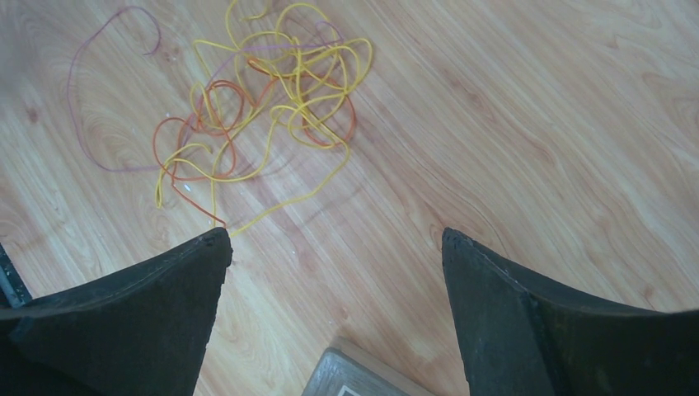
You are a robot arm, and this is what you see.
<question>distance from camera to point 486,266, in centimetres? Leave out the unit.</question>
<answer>9.9</answer>
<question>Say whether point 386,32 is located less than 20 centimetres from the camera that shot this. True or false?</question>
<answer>false</answer>
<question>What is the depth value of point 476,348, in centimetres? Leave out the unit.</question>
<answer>10.8</answer>
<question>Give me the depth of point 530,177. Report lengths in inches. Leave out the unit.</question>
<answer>9.9</answer>
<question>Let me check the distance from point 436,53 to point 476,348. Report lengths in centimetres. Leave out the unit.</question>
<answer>22.5</answer>
